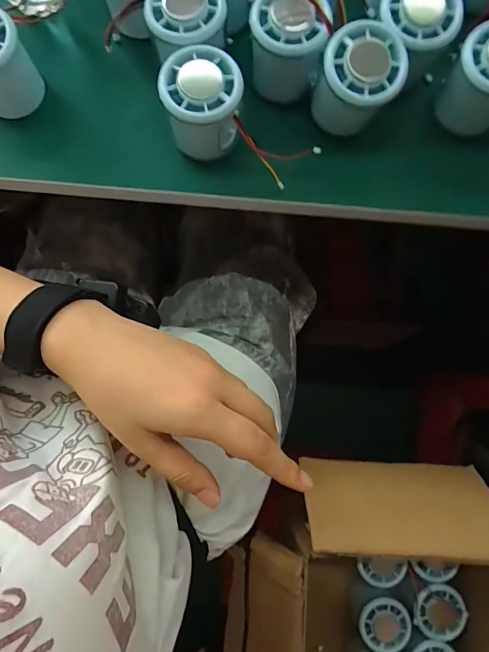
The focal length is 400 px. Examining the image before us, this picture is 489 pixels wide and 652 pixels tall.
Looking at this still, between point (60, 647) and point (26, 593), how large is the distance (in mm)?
24

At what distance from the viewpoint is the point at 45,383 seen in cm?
30.2

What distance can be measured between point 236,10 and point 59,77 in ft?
0.52

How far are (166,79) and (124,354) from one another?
7.62 inches

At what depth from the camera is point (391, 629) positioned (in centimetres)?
45.4

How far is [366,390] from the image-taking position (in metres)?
1.04

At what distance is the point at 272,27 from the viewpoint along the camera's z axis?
0.27 m

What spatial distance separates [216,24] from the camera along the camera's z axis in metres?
0.27

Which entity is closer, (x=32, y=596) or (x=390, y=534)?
(x=32, y=596)

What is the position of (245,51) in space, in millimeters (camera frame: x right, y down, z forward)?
(0, -231, 332)

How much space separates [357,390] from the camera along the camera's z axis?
1046 millimetres

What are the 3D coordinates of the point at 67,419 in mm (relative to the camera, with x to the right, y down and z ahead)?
(-120, 63, 269)

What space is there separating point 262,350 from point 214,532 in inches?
6.90

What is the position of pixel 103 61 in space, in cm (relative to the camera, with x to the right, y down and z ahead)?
(-12.3, -23.0, 34.0)

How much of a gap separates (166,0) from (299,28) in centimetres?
9.6

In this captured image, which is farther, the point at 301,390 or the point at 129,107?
the point at 301,390

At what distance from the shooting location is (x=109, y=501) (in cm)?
21.9

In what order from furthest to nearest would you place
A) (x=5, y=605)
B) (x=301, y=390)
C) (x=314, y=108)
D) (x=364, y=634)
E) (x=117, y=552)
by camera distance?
(x=301, y=390), (x=364, y=634), (x=314, y=108), (x=117, y=552), (x=5, y=605)

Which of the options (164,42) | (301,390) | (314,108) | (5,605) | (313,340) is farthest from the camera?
(301,390)

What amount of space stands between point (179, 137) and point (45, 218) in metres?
0.27

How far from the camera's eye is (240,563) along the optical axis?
0.43 m

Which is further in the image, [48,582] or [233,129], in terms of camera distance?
[233,129]

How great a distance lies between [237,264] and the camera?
1.499ft
